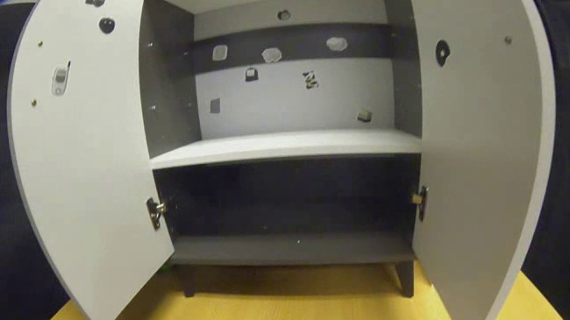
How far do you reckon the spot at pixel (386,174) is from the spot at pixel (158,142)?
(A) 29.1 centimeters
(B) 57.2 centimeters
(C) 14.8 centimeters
(B) 57.2 centimeters
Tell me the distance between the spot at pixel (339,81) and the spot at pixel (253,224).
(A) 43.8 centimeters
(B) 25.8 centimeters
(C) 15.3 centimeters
(A) 43.8 centimeters
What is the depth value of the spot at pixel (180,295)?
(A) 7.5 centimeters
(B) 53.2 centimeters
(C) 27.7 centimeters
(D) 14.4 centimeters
(B) 53.2 centimeters
